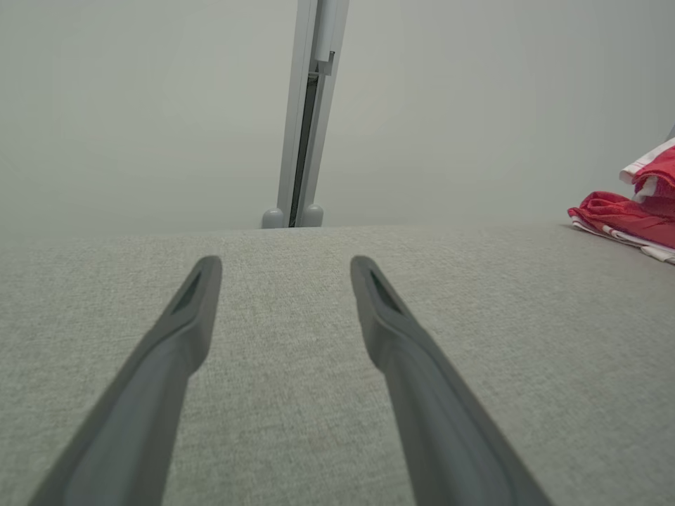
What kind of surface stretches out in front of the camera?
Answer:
A flat, light grey, fabric-like surface
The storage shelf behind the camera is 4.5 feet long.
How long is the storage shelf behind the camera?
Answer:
The storage shelf behind the camera is 4.5 feet long.
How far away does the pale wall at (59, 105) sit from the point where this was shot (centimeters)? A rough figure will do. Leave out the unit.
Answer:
43
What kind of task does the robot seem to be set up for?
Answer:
Possibly handling or folding cloth
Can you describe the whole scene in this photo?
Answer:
Two grey gripper fingers reach forward over a flat, grey, textured surface. Folded red and white cloth sits at the right edge, and an upright metal post stands in front of a plain pale background.
